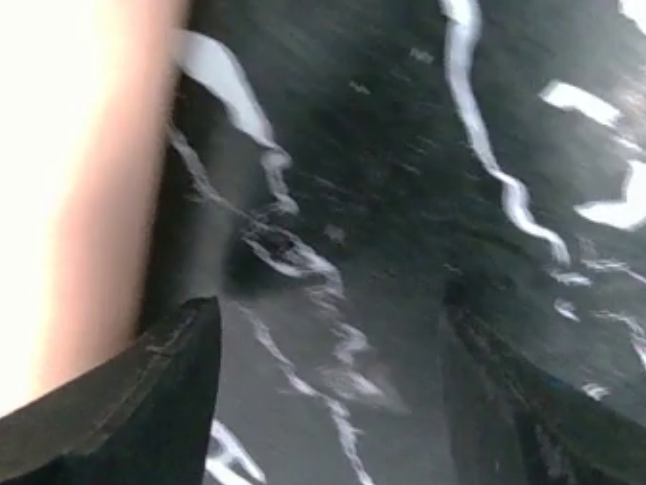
Query: So how far away from us is point [470, 484] in this picture, in cm?
Result: 11.3
Query: how far is point [503, 142] from point [23, 52] in real life
(in cm)
Result: 8.3
Query: What's the depth of point [639, 390] in this frame, in cm?
Result: 15.0
Query: Quick one: depth of point [614, 242], in cm?
Result: 13.8
Query: Estimate depth: point [146, 388]. (in cm)
Result: 9.8
Query: Give me the range from the camera to point [503, 142]. (in cm)
Result: 13.3
